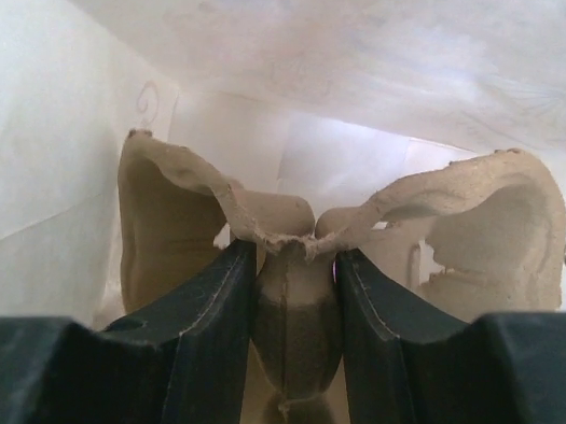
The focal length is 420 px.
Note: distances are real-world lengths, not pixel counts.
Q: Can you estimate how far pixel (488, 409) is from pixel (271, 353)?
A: 10.1 cm
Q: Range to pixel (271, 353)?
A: 13.2 cm
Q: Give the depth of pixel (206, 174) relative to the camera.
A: 15.1 cm
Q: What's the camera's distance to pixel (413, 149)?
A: 25.5 cm
